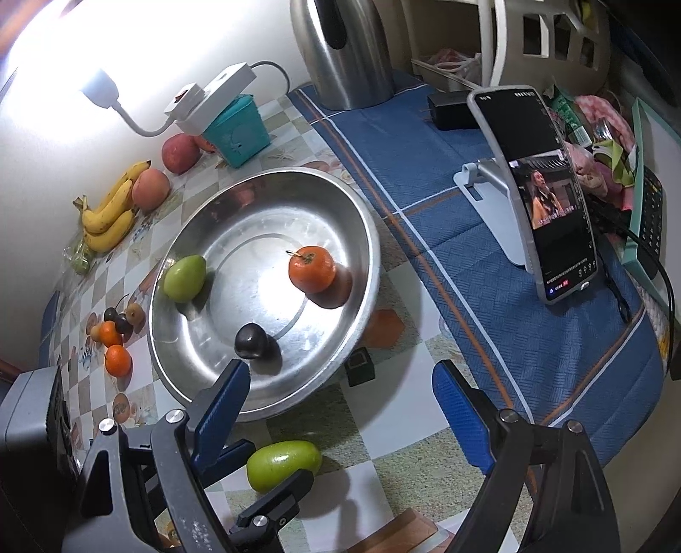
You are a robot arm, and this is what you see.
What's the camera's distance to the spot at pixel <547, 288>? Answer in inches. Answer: About 5.7 inches from the camera.
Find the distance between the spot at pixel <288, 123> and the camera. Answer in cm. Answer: The depth is 34.2 centimetres.
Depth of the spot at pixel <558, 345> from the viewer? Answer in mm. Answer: Depth: 142 millimetres.
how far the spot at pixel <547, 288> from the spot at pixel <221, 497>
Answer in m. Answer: Straight line: 0.314 metres.
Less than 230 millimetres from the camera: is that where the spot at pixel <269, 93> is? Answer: nope
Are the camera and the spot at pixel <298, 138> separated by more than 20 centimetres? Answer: yep
